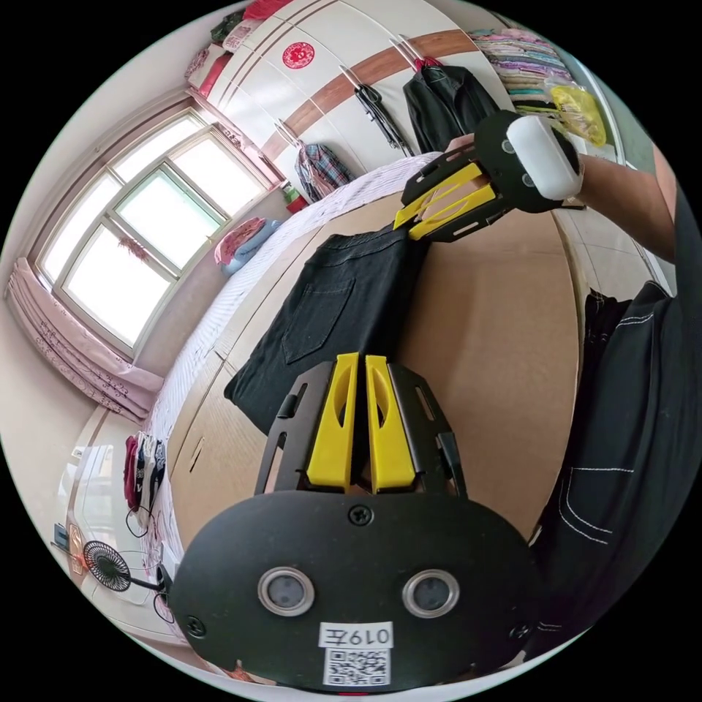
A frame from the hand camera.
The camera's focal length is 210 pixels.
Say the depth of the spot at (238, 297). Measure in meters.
Approximately 1.146 meters.
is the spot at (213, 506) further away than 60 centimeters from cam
No.
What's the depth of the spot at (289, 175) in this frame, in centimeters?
Approximately 203.6 centimeters.
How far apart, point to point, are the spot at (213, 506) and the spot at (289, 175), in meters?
Approximately 3.254 meters.
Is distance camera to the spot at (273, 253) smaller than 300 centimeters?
Yes.
